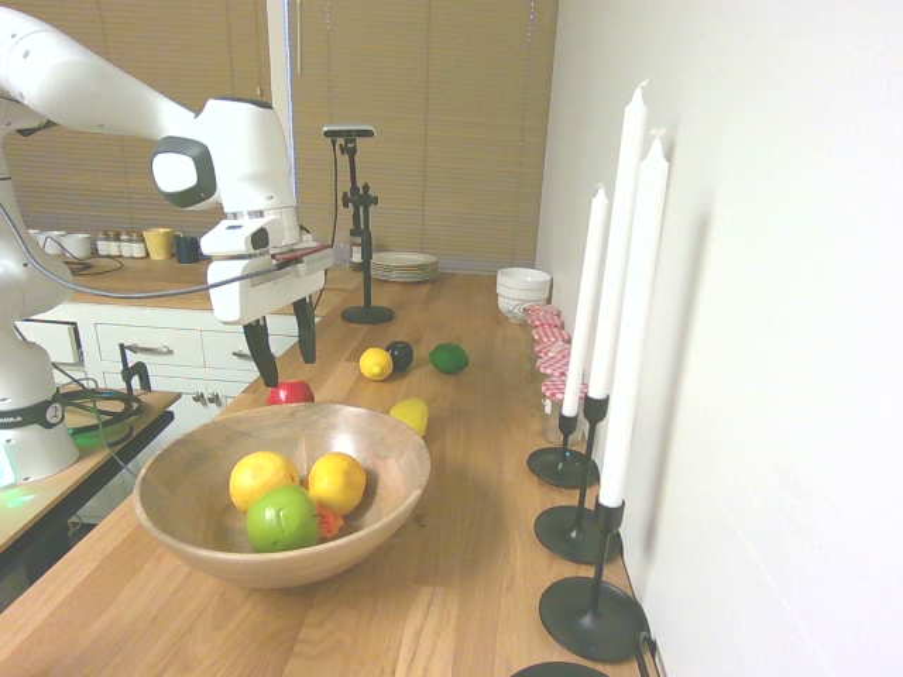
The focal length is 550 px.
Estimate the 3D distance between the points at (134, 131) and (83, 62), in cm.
9.9
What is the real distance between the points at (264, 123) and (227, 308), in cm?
21.8
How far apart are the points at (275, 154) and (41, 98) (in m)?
0.33
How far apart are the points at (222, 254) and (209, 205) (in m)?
0.11
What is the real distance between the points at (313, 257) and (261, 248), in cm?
13.4
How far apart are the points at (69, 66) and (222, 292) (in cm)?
37.2
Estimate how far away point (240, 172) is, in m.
0.64
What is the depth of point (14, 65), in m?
0.70
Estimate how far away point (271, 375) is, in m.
0.71
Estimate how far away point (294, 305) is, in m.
0.77
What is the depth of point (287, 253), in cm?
69.4
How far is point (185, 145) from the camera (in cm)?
64.4
